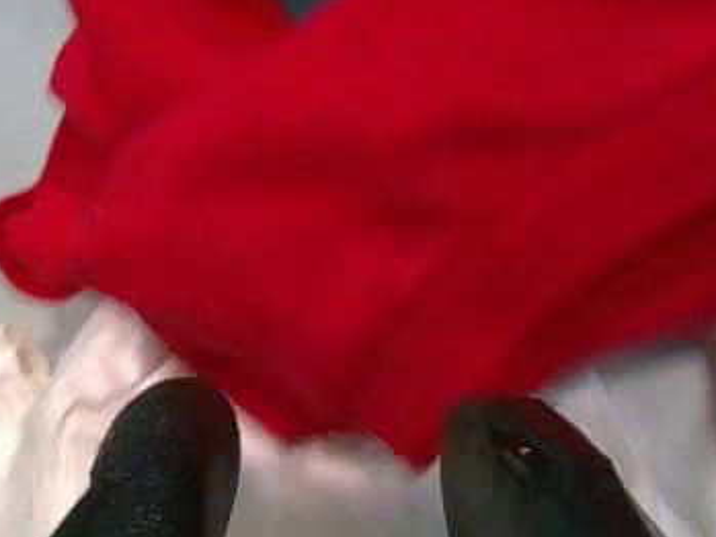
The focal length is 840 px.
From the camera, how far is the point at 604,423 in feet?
0.462

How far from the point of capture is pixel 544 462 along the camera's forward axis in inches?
3.11

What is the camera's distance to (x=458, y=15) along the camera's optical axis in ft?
0.414

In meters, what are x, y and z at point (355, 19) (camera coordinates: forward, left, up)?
(0.131, 0.001, 0.037)

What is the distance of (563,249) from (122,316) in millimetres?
98

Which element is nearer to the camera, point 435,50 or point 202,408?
point 202,408

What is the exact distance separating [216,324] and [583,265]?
56 millimetres

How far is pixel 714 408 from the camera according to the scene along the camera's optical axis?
14.5 cm

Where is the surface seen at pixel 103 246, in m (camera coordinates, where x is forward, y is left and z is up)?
(0.135, 0.042, 0.004)

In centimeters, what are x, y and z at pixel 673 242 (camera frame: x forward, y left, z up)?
(11.7, -4.2, 0.3)

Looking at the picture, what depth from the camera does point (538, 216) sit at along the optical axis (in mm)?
115

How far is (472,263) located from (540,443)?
0.039m

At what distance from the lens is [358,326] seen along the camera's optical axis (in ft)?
0.405

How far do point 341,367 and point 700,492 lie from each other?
0.066 metres

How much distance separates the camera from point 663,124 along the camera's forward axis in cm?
11.4

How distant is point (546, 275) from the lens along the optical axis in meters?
0.116

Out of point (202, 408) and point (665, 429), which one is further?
point (665, 429)

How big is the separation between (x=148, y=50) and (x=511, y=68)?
0.074 m

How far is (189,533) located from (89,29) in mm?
134

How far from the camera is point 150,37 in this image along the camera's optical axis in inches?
6.33
